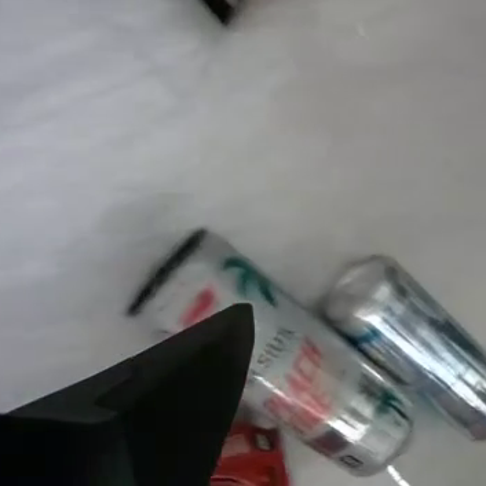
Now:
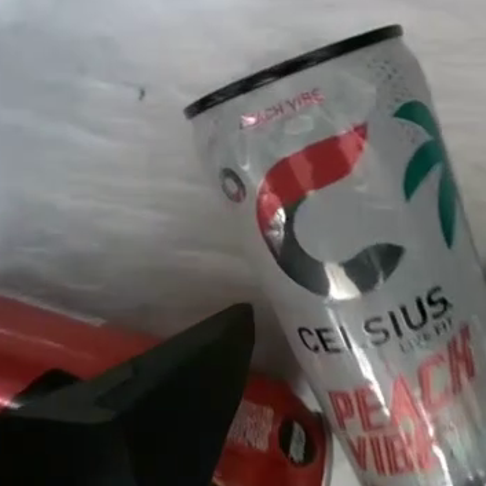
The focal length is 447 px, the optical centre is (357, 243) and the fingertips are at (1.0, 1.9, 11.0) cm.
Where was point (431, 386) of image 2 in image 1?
[304, 371]
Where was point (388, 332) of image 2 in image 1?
[270, 358]
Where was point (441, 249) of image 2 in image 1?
[272, 311]
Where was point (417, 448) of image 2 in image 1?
[312, 401]
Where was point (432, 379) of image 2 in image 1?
[303, 367]
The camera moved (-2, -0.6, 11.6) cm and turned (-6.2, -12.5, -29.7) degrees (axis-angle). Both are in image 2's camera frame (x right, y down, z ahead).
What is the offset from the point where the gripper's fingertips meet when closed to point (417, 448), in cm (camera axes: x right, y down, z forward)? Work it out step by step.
Match in image 1: (312, 401)
Lens distortion: small
With the camera's turn undone = (312, 401) rotated by (6.2, 12.5, 29.7) degrees = (348, 332)
Disparity in y = 332 - 448 = -116 px
Pixels from centre = 332 - 243 = 89 px
Depth = (focal length × move down - pixels from centre × move ahead) / disparity = (447 × (-0.6) - 89 × 11.6) / (-116) = (-268.2 - 1032.4) / (-116) = -1300.6 / (-116) = 11.2 cm
Right of the camera = (x - centre x) × depth / focal length = (417 - 357) × 11.2 / 447 = 1.5 cm
Down from the camera = (y - centre y) × depth / focal length = (448 - 243) × 11.2 / 447 = 5.1 cm
From the fingertips = (right, down, depth) - fingertips = (1.5, 5.1, 11.2) - (1.0, 1.9, 11.0) = (0.5, 3.2, 0.2) cm
Would closing now pinch that exact spot? no
